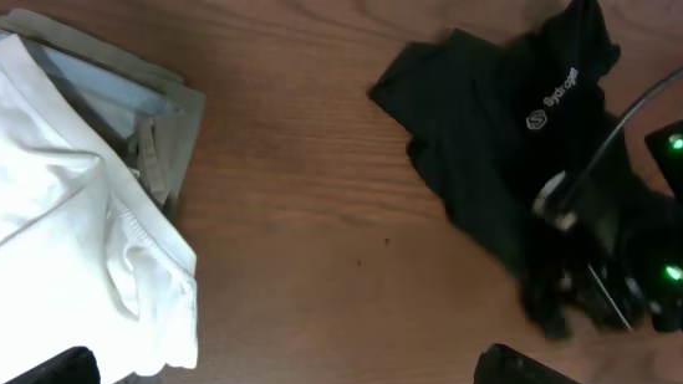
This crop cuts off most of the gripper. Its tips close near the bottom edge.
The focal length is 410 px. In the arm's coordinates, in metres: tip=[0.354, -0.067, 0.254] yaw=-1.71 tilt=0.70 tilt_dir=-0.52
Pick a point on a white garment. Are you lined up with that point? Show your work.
White garment: pixel (41, 260)
Where the gripper would land if lowered vertically: (193, 318)
Offset right in the picture ≈ -0.093 m
Offset up in the picture ≈ 0.036 m
Picture right, in the arm's axes = (cos(yaw), sin(yaw)) = (cos(-1.71), sin(-1.71)) = (-0.139, -0.990)
Picture up, in the arm's axes = (-sin(yaw), cos(yaw)) = (0.990, -0.139)
Move = offset right × picture right + offset up × picture up = -0.093 × (-0.139, -0.990) + 0.036 × (0.990, -0.139) = (0.049, 0.087) m
Goal = tip + move = (0.354, -0.067) + (0.049, 0.087) = (0.403, 0.020) m
Length of the move = √(0.049² + 0.087²) = 0.100 m
Lined up (within 0.02 m)? 0.100 ≥ 0.02, so no
